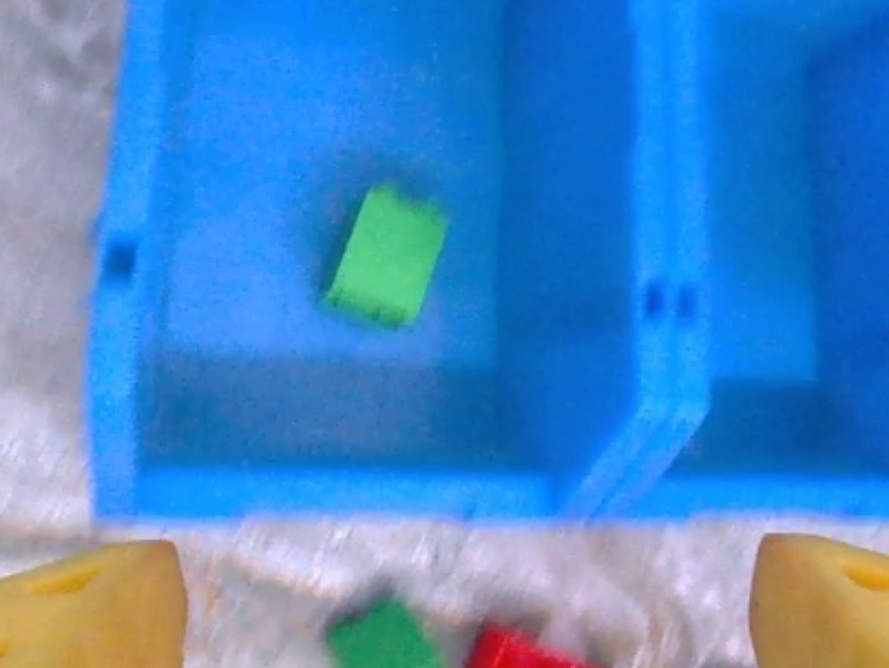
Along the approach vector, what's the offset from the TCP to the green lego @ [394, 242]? about 20.9 cm
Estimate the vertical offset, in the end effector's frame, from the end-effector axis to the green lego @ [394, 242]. down: 5.4 cm
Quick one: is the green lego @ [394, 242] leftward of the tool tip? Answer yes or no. yes
